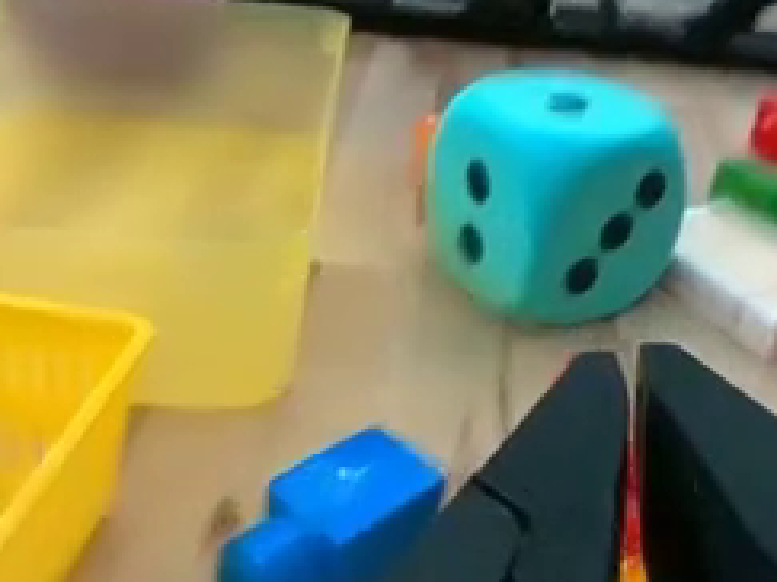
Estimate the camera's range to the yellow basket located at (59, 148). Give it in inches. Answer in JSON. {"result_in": 19.8}
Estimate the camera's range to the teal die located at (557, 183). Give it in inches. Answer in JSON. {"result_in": 14.8}
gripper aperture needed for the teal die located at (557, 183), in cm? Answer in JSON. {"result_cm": 10.3}
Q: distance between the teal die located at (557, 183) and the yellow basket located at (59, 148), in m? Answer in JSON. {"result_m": 0.272}
